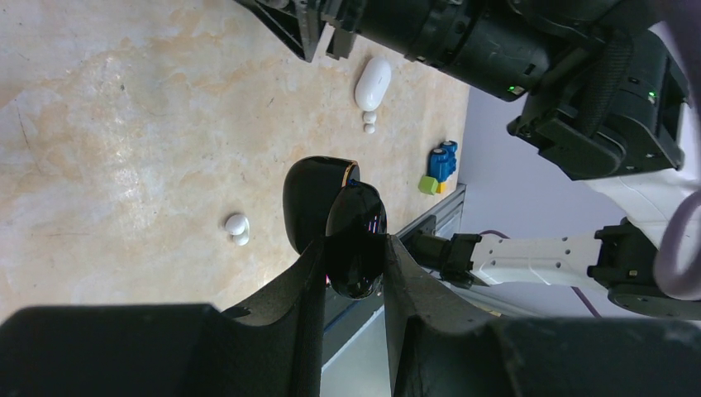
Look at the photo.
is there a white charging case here Yes.
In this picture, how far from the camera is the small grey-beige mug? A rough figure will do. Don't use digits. Not in this picture.
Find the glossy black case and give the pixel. (x=355, y=231)
